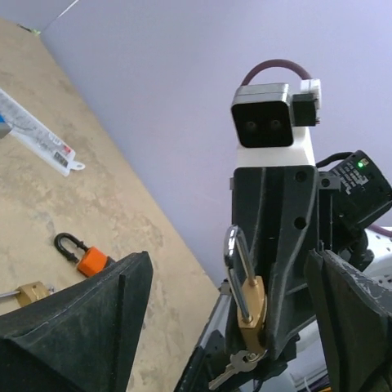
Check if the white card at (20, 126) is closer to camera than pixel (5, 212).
No.
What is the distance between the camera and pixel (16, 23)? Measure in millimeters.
789 millimeters.
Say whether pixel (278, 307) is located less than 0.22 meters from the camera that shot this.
Yes.
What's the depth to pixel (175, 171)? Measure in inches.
32.4 inches.
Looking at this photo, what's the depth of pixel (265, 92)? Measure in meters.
0.239 meters.
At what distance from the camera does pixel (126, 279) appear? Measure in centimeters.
12.3 centimeters.
